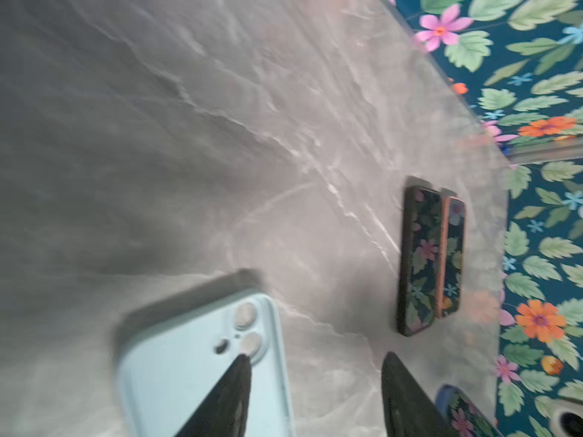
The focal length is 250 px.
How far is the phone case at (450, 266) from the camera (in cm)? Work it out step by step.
Physical size ~ 14.8 cm
Endpoints: (447, 315), (455, 197)
Apparent size = sqrt((455 - 447)**2 + (315 - 197)**2) = 118 px
Distance = focal length * physical size / apparent size = 250 * 14.8 / 118 = 31.4 cm
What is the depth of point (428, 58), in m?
0.29
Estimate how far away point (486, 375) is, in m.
0.52
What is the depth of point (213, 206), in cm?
12.8
